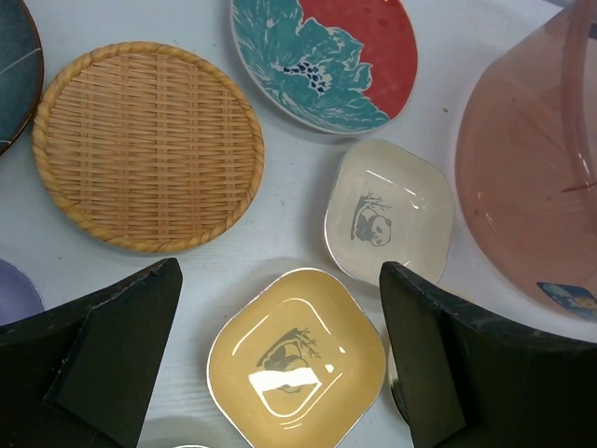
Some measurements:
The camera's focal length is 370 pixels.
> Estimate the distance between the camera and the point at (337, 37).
Roughly 392 millimetres.
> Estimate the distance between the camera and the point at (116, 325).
Roughly 98 millimetres.
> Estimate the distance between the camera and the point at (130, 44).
Roughly 300 millimetres.
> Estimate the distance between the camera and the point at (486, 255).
Roughly 437 millimetres.
